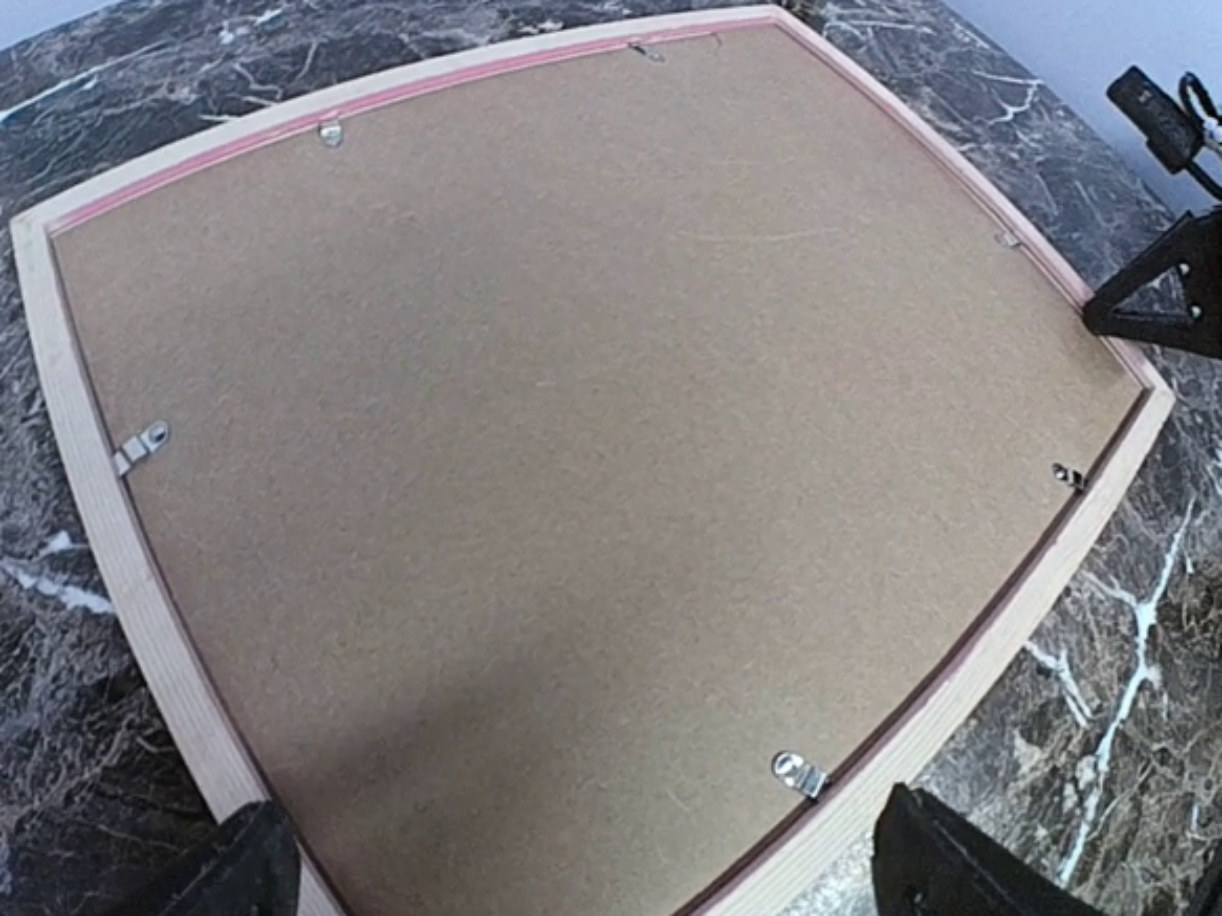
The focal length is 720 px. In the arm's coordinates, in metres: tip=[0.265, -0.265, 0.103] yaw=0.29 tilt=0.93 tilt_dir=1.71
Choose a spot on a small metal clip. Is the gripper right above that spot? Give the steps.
Small metal clip: at (801, 776)
Where the gripper would land: (523, 838)
Offset right in the picture ~ 0.077 m
Offset up in the picture ~ 0.013 m
Picture right, in the arm's axes = (cos(yaw), sin(yaw)) = (cos(0.29), sin(0.29)) = (0.958, 0.286)
Picture up, in the arm's axes = (-sin(yaw), cos(yaw)) = (-0.286, 0.958)
Move = offset right * picture right + offset up * picture up = 0.077 * (0.958, 0.286) + 0.013 * (-0.286, 0.958) = (0.070, 0.034) m
Goal = tip + move = (0.265, -0.265) + (0.070, 0.034) = (0.335, -0.231) m
Distance to move = sqrt(0.070**2 + 0.034**2) = 0.078 m
Lined up (within 0.02 m)? 0.078 >= 0.02, so no
